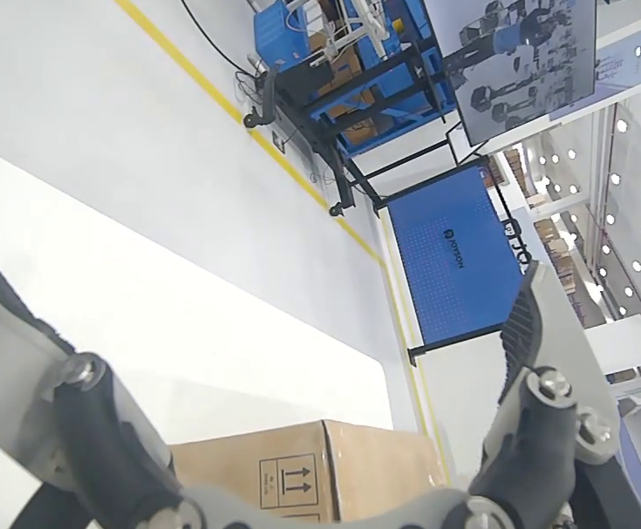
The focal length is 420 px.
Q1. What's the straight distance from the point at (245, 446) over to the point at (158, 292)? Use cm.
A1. ~18.2cm

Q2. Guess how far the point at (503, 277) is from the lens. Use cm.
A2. Depth: 321.2cm.

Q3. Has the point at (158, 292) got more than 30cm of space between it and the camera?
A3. Yes

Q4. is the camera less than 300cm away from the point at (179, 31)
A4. Yes

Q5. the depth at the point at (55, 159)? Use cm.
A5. The camera is 113.3cm from the point at (55, 159).

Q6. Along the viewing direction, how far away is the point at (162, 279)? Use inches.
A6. Its depth is about 17.3in.

